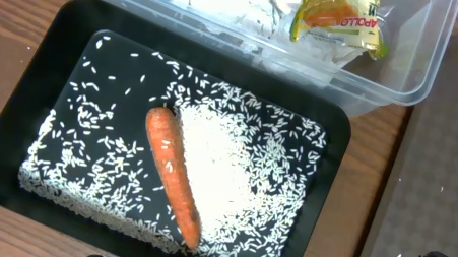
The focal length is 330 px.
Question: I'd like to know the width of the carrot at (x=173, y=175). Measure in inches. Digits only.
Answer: 0.9

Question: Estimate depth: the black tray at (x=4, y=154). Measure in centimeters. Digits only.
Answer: 28.1

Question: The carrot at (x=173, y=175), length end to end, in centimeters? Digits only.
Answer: 13.1

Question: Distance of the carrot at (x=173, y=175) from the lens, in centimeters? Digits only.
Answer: 28.4

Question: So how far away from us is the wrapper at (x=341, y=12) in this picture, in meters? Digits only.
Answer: 0.298

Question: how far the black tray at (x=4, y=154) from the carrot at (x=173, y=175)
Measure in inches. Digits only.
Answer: 5.8

